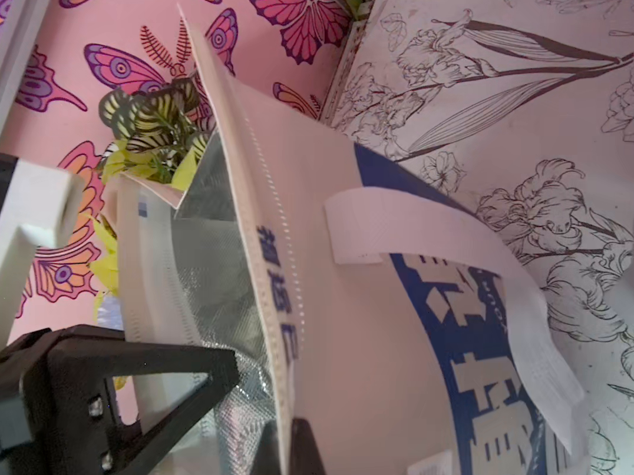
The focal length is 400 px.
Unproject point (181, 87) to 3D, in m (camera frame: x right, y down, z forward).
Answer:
(-0.139, -0.143, 0.389)

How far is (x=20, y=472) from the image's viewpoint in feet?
0.415

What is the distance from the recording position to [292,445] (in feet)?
0.272

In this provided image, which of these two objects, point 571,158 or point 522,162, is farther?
point 522,162

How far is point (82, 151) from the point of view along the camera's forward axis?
46.9cm

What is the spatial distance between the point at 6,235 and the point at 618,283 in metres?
0.384

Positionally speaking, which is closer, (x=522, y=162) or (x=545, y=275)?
(x=545, y=275)

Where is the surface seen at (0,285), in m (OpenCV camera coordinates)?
(-0.122, 0.017, 0.144)

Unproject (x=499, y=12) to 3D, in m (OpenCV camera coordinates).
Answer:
(0.199, -0.231, 0.444)

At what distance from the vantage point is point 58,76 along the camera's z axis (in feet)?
1.422

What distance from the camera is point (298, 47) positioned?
2.076ft

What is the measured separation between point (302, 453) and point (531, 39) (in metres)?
0.459

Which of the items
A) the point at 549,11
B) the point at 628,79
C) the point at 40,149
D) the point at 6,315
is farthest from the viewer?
the point at 40,149

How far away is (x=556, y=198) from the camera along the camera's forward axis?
1.195 feet

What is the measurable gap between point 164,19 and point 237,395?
0.483 metres

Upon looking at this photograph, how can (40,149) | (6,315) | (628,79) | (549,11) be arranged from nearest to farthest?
(6,315)
(628,79)
(549,11)
(40,149)

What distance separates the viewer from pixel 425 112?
48.0 cm

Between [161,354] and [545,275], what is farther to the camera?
[545,275]

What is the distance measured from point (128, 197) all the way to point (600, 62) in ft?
1.324

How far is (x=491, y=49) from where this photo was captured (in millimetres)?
441

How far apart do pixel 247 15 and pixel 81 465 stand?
22.43 inches

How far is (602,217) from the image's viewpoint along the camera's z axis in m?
0.338

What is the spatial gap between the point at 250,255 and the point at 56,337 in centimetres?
13.2
